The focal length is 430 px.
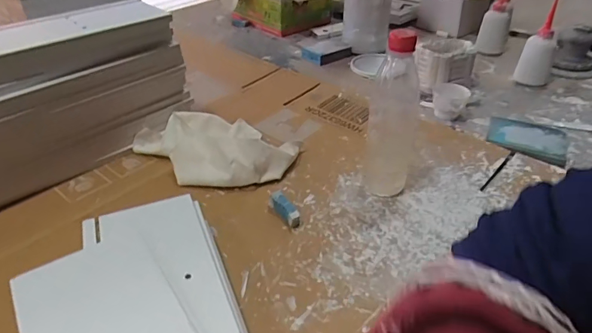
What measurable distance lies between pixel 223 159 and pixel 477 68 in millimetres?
660

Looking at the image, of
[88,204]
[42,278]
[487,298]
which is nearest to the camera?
[487,298]

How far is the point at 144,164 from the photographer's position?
2.179 feet

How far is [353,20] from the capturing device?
100.6cm

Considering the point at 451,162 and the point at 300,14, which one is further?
the point at 300,14

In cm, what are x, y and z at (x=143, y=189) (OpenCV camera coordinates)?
(-21.7, 3.2, 61.7)

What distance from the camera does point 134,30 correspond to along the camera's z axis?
60.5cm

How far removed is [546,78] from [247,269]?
783 millimetres

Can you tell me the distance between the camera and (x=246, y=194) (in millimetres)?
614

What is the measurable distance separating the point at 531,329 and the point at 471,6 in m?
1.045

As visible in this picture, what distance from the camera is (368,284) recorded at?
48.3cm

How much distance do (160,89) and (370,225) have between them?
1.274ft

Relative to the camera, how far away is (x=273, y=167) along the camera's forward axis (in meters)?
0.627

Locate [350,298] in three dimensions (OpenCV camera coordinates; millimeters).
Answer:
(58, 142, 471)

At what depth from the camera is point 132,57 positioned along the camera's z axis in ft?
2.032

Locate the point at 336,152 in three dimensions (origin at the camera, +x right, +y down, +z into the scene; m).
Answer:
(0.064, -0.022, 0.694)

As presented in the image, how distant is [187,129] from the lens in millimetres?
704

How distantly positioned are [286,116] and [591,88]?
0.632m

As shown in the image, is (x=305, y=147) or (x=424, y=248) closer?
(x=424, y=248)

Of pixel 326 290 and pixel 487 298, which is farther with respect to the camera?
pixel 326 290

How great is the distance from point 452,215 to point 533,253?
1.168ft

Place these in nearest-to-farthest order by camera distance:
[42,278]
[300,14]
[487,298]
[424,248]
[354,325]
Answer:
[487,298] < [42,278] < [354,325] < [424,248] < [300,14]

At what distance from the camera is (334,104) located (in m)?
0.817
